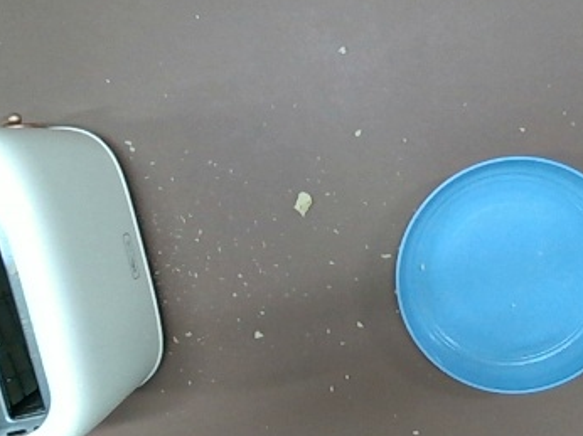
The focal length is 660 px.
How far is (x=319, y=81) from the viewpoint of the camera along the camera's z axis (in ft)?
1.79

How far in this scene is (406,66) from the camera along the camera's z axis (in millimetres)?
536

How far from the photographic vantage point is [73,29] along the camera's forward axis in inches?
22.30

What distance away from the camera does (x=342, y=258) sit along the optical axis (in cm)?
56.0

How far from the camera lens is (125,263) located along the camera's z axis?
0.52 metres

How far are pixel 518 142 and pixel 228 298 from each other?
0.28m

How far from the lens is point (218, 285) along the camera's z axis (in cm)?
57.5

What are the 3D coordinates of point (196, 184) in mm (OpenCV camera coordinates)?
(-80, -29, 568)

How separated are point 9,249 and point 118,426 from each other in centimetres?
24.6

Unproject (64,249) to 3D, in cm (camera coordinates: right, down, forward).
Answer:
(-14.6, 2.1, 43.8)

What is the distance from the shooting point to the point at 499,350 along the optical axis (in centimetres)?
54.6

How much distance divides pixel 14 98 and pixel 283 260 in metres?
0.27

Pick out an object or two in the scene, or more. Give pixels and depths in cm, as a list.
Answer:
- toaster (61, 261): 43.3 cm

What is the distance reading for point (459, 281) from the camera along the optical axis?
0.54 m

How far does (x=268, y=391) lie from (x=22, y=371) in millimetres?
214

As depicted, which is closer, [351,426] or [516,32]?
[516,32]

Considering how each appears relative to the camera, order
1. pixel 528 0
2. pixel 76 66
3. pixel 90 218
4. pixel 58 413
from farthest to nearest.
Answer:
pixel 76 66
pixel 528 0
pixel 90 218
pixel 58 413

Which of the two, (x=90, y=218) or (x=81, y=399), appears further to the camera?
(x=90, y=218)
